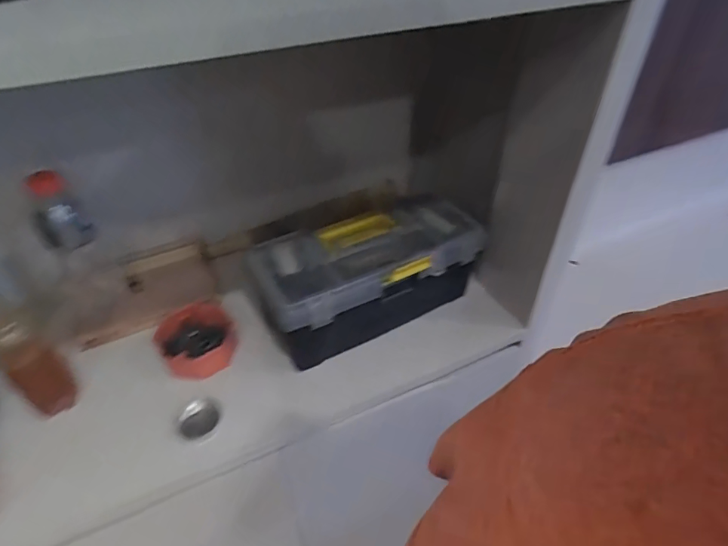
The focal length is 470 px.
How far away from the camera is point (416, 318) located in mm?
684

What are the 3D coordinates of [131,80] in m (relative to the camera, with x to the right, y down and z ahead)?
(-0.322, -0.267, 0.650)

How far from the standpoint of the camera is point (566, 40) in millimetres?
465

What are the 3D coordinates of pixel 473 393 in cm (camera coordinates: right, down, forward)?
(15.6, 17.1, 66.7)

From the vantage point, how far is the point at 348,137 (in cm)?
84.6

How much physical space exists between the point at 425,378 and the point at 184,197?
505 millimetres

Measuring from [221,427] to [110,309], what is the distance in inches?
11.45

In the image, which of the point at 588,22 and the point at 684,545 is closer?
the point at 684,545

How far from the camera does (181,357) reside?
2.018ft

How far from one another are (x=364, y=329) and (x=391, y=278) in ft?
0.41

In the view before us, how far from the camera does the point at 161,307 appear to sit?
0.75 meters

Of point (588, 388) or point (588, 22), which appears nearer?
point (588, 388)

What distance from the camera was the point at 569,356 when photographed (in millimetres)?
189

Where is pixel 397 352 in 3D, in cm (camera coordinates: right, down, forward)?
(4.6, 11.0, 65.0)

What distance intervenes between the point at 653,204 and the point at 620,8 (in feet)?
3.81

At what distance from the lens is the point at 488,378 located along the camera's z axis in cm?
66.8

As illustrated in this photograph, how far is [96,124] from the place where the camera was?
0.67 m

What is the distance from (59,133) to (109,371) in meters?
0.33

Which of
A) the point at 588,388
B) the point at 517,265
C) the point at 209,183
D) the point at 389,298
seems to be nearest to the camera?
the point at 588,388

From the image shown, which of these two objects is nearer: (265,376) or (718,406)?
(718,406)

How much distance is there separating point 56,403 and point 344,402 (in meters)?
0.36

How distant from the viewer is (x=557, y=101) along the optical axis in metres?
0.63

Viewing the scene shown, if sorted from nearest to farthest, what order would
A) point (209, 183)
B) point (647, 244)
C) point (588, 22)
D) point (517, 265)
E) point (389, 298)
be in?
1. point (588, 22)
2. point (389, 298)
3. point (517, 265)
4. point (209, 183)
5. point (647, 244)
